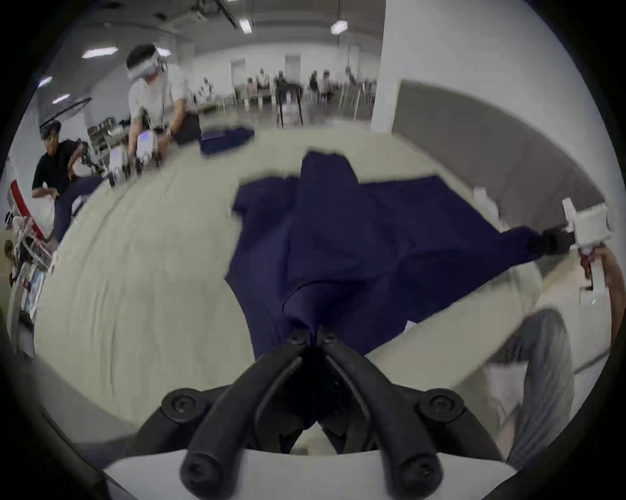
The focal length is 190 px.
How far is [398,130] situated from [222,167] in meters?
0.988

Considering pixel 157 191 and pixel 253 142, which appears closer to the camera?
pixel 157 191

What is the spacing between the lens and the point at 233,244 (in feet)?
1.035

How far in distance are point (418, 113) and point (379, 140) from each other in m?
0.294

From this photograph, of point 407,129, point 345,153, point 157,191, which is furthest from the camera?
point 407,129

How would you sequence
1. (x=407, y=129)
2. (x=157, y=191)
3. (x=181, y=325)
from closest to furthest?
1. (x=181, y=325)
2. (x=157, y=191)
3. (x=407, y=129)

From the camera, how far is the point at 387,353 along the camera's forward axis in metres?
0.213

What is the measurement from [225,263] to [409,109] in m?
1.123

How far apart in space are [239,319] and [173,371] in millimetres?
131

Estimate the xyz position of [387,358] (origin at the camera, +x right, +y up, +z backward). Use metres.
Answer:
(0.099, -0.144, -0.209)

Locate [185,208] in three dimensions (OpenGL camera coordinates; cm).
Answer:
(-31.4, 10.4, -37.9)

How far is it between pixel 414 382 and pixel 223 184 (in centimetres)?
57.9

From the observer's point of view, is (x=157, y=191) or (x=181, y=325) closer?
(x=181, y=325)

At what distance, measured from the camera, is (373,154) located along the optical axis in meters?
0.610

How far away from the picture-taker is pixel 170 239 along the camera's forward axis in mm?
317

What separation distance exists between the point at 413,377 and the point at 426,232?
26.5cm

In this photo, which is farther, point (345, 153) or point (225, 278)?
point (345, 153)

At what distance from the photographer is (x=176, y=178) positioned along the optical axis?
48.0 cm

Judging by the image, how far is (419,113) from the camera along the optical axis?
2.193 feet

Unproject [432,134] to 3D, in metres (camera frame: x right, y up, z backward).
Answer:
(0.566, 0.553, -0.648)

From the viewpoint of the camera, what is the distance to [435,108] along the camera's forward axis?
0.564 m

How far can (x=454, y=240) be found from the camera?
1.038 feet

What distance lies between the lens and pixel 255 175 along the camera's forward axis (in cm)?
46.9
